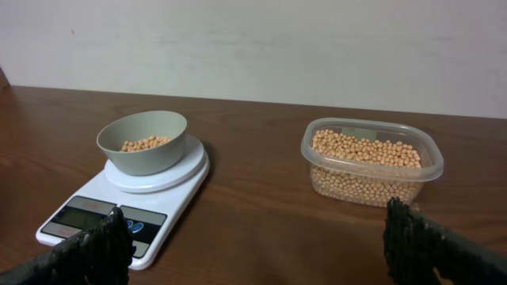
Where's the scale at [152, 197] relative to the claw, left or right? Use a full sentence.
Answer:
To line up with the scale at [152, 197], the gripper must shift left.
left or right of the jaws: the bowl at [162, 123]
Use a full sentence.
Answer:
Measured against the claw, the bowl at [162, 123] lies left.
How far ahead of the fingertips is the scale at [152, 197], measured along the gripper's pointing direction? Use a full sentence.
Answer:
Along the gripper's pointing direction, the scale at [152, 197] lies ahead of the fingertips by 19.5 cm.
